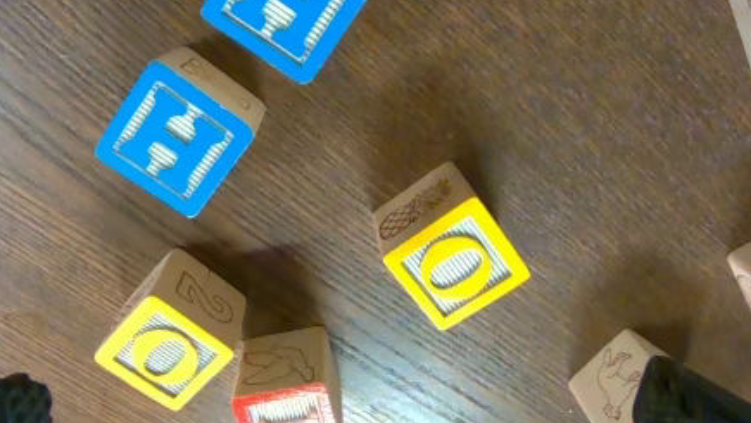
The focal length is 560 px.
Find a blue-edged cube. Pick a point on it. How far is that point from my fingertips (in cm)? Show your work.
Where the fingertips would meet: at (319, 403), depth ≈ 9.5 cm
Blue-edged cube: at (183, 125), depth ≈ 13.7 cm
Ahead = object depth - fingertip depth = 13.7 - 9.5 = 4.2 cm
Right of the fingertips ≈ -3.4 cm
Down from the fingertips ≈ -5.3 cm
Distance = sqrt(ahead^2 + right^2 + down^2) = sqrt(4.2^2 + (-3.4)^2 + (-5.3)^2) = 7.6 cm
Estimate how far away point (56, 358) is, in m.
0.20
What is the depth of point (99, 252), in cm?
18.3
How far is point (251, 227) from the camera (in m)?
0.18
